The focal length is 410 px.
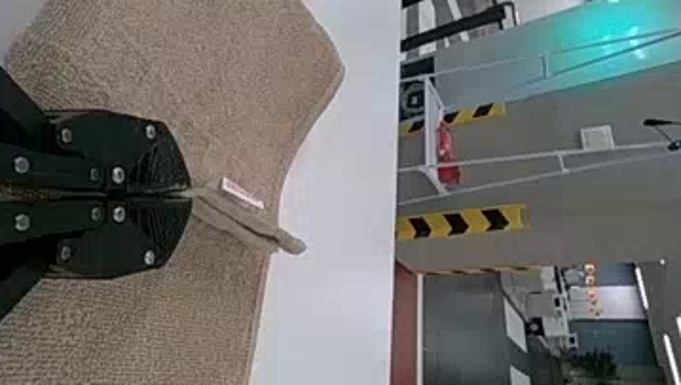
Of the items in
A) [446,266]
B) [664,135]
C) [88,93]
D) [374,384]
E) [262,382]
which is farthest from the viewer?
[446,266]

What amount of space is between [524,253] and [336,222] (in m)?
2.224

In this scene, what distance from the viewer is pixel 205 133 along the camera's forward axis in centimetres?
25.5

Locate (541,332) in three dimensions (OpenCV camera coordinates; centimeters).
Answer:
(397.8, 278.4, 823.3)

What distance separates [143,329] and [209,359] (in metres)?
0.047

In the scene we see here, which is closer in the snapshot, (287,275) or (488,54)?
(287,275)

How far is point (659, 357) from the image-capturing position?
10.978 m

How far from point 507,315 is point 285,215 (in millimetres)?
6749

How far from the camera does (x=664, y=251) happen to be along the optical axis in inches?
84.29

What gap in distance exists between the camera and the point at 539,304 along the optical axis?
782.9 cm

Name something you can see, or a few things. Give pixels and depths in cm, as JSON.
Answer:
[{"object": "towel", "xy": [205, 52], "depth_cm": 25.7}]

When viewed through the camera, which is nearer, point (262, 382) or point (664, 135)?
point (262, 382)

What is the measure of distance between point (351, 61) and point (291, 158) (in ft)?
0.697

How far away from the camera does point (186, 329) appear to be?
0.751 feet

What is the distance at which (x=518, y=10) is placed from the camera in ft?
25.506

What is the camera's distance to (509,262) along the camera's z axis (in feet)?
8.170

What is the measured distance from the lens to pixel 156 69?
230 millimetres

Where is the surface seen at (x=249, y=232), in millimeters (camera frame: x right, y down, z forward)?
(-57, 25, 254)
